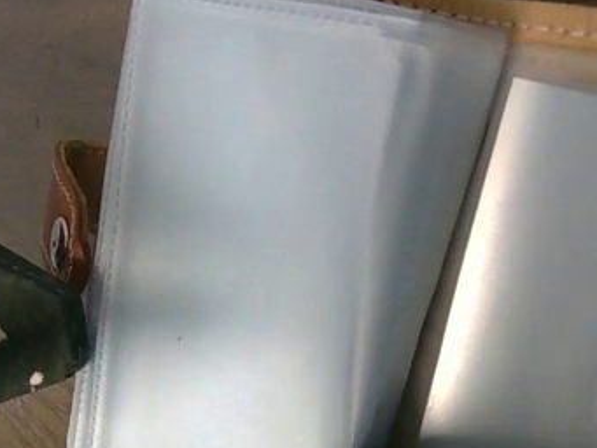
Check whether the distance from the camera to pixel 573,13 is below 10cm. True or false? true
distance from pixel 573,13 to pixel 65,174? Roughly is fine. 10cm
How much distance lies between pixel 435,408 and pixel 268,216, point to point? Roughly is fine. 3cm
Which one is deeper in the image, pixel 65,174 or pixel 340,137? pixel 65,174
Measure how far pixel 114,389 and pixel 282,235 are from each other. Roughly is fine. 5cm
